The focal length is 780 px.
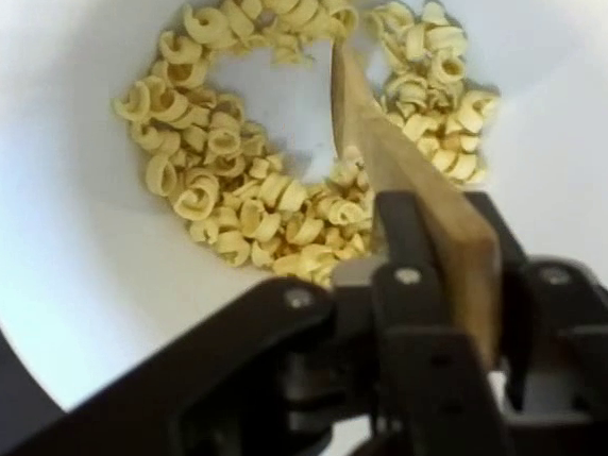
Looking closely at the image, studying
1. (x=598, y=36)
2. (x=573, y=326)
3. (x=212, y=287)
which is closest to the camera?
(x=573, y=326)

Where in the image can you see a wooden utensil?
[403,153]

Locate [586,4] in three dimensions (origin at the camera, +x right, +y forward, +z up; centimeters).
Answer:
(12.1, 33.0, 9.6)

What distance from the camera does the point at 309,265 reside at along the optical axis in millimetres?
417

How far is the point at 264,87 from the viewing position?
0.404 m

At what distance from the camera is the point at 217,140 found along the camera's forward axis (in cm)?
39.3

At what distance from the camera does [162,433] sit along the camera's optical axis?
0.307 ft

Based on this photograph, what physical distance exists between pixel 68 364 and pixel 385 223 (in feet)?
0.575

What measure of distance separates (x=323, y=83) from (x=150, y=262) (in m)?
0.131

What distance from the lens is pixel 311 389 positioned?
0.124 m

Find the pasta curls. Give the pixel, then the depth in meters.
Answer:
(196,189), 0.396 meters

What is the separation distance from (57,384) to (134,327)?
5.4cm

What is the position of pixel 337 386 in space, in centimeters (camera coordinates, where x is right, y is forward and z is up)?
(0.5, 12.6, -2.5)

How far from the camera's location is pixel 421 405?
0.092 metres

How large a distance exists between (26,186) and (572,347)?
23.3 centimetres

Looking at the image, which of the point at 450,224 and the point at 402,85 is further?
the point at 402,85

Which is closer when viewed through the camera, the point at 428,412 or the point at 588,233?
the point at 428,412

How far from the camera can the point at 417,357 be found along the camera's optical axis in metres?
0.101

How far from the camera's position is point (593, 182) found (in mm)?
364
